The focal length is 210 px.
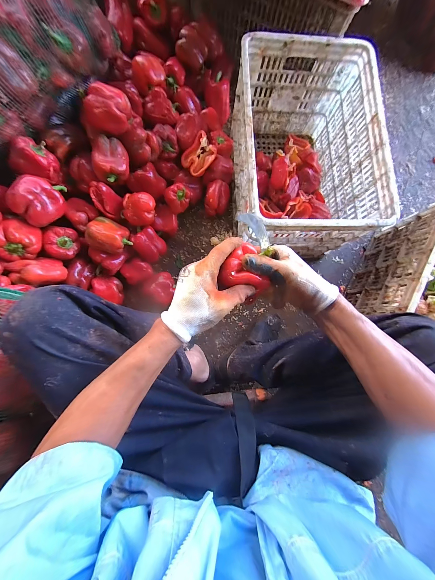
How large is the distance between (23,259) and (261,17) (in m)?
0.965

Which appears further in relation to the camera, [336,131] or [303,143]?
[303,143]

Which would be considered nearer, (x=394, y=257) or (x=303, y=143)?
(x=394, y=257)

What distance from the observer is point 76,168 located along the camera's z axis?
1.936 feet

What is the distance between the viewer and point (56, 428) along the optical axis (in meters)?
0.272

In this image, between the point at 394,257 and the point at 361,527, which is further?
the point at 394,257

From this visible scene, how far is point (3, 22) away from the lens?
436 millimetres

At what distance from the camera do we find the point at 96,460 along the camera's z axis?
0.802 ft

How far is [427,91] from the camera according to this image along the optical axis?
80.3 centimetres

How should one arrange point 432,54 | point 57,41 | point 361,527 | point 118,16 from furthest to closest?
1. point 432,54
2. point 118,16
3. point 57,41
4. point 361,527

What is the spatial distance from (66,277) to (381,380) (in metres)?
0.714

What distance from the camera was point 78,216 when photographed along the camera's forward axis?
22.96 inches

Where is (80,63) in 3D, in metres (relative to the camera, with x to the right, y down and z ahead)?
(-0.339, -0.559, 0.529)

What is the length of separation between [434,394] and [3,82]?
0.963 metres

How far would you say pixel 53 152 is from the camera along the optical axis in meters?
0.576

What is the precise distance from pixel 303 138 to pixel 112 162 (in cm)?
66.5

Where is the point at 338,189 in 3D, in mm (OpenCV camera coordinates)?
(376, -313, 666)

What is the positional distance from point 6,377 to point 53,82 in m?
0.694

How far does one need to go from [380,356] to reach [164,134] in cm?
74.2

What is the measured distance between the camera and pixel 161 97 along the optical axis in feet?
2.134

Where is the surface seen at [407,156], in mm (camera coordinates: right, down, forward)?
(701, -490, 788)

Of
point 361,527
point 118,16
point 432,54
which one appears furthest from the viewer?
point 432,54

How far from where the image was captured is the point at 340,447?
13.64 inches
